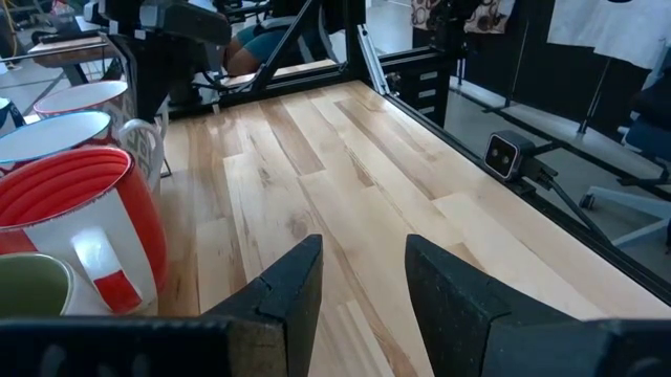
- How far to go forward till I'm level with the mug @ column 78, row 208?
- Roughly 3 in
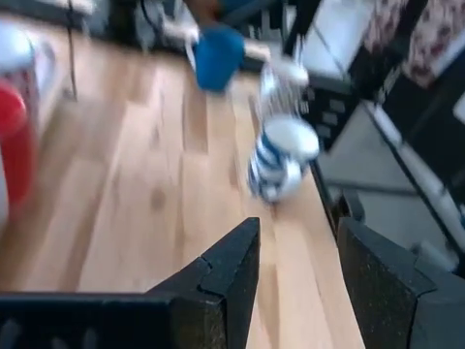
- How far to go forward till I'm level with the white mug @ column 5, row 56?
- Roughly 8 in
